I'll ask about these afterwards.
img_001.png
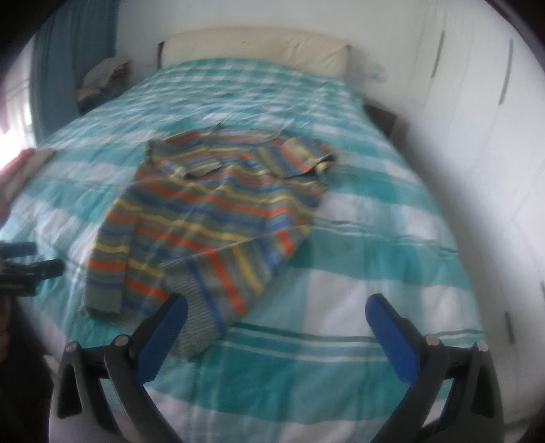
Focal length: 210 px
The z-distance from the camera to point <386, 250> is 0.274 meters.
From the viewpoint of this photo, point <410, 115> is 1.355 meters away.
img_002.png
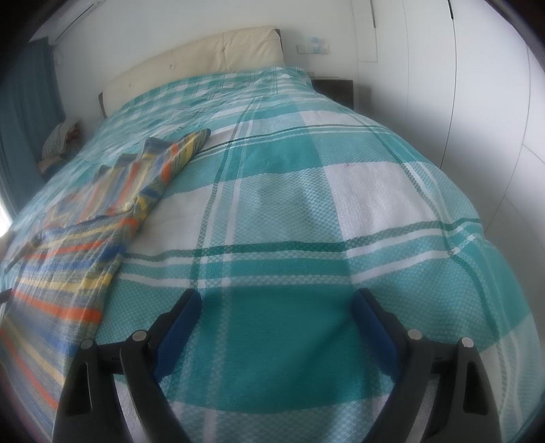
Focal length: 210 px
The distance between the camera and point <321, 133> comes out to 0.218 meters.
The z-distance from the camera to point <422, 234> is 0.109 meters.
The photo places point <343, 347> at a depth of 0.084 meters.
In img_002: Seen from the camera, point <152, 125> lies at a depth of 0.746 meters.
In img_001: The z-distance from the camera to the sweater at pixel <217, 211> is 0.285 meters.
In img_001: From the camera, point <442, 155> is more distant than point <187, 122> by 0.460 meters.
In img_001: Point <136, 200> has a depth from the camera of 0.266 meters.
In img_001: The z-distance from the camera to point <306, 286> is 0.225 meters.
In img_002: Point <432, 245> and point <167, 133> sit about 0.489 meters from each other.
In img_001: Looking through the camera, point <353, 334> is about 0.193 meters away.
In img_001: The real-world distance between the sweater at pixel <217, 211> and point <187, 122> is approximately 0.429 meters.
